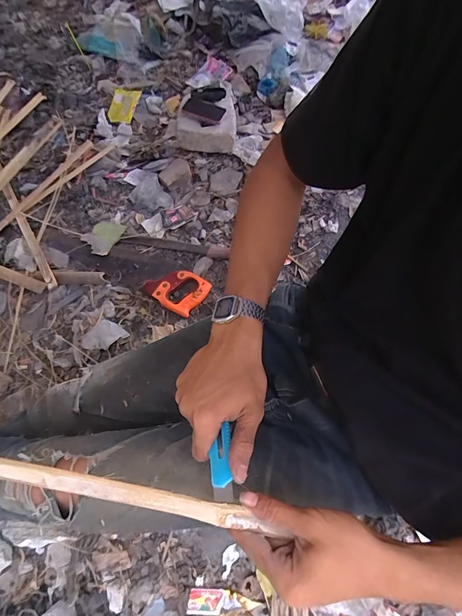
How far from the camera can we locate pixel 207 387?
334 mm

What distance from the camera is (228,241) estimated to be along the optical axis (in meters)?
0.95

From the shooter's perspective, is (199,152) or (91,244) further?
(199,152)

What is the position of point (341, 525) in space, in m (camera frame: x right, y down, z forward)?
(0.096, 0.189, 0.290)

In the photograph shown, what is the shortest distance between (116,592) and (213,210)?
908 millimetres

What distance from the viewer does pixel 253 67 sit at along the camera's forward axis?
1.22m

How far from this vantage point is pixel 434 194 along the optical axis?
0.26 m

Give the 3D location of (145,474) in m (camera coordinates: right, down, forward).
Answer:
(-0.104, 0.201, 0.408)

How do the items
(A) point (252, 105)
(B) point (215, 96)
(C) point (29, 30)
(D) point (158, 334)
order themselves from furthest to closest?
(C) point (29, 30)
(A) point (252, 105)
(B) point (215, 96)
(D) point (158, 334)

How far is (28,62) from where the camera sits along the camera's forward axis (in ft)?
4.10

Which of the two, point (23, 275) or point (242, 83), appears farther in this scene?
point (242, 83)

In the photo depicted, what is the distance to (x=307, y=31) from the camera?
1237 millimetres

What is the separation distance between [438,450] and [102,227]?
3.036 feet

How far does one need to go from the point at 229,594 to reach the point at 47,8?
204.8 cm

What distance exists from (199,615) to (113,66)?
164.8 centimetres

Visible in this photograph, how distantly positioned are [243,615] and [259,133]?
48.72 inches

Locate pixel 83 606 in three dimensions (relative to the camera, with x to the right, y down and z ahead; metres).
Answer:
(-0.282, 0.571, 0.647)

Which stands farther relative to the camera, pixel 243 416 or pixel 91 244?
pixel 91 244

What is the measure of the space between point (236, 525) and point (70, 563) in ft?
1.74

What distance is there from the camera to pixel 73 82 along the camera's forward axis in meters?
1.22

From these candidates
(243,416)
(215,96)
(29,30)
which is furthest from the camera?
(29,30)

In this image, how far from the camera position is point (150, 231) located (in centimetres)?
96.6

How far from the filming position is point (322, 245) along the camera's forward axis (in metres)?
0.92
